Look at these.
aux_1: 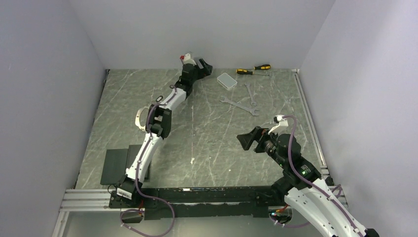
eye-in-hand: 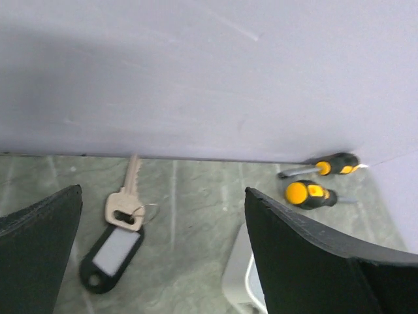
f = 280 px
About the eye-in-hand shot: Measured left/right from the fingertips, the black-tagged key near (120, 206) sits 26 millimetres to the left.
